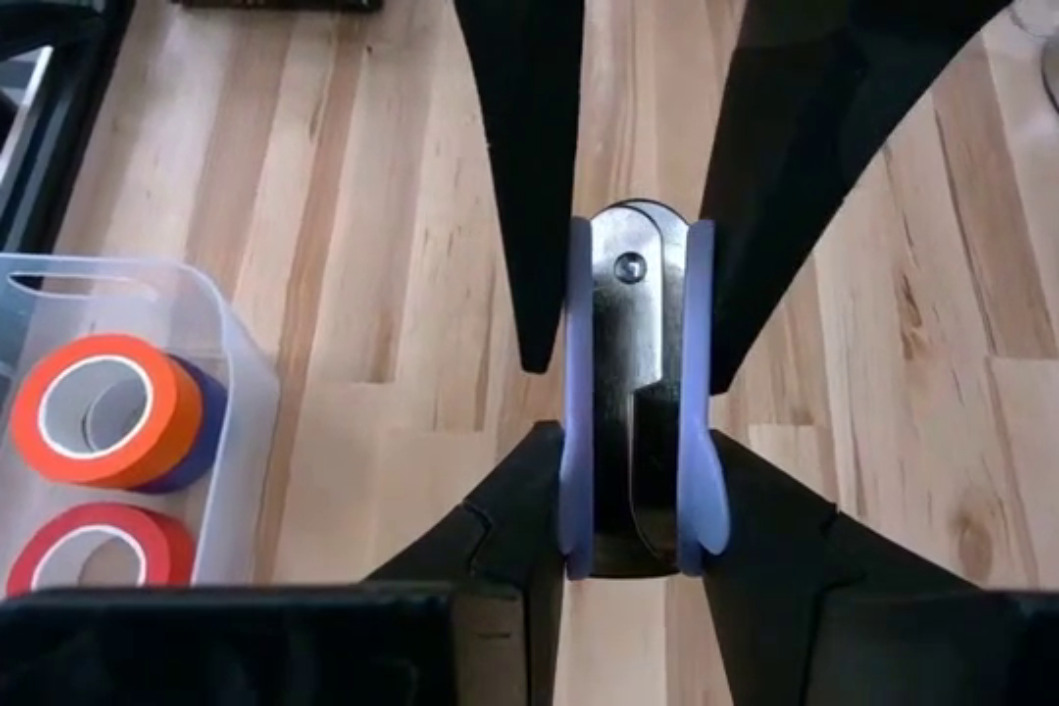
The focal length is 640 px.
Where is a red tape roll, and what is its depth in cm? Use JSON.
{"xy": [95, 522], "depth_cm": 26.1}
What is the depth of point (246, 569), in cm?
28.7
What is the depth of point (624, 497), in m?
0.094
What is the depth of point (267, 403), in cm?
30.6
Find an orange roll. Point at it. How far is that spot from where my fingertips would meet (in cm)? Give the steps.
Where the fingertips would meet: at (635, 469), depth: about 11.0 cm
Orange roll: at (108, 399), depth: about 26.5 cm
Forward = object depth - fingertip depth = 26.5 - 11.0 = 15.5 cm
Right of the fingertips: about -20.8 cm
Down from the fingertips: about -0.2 cm
Distance = sqrt(forward^2 + right^2 + down^2) = sqrt(15.5^2 + (-20.8)^2 + (-0.2)^2) = 25.9 cm
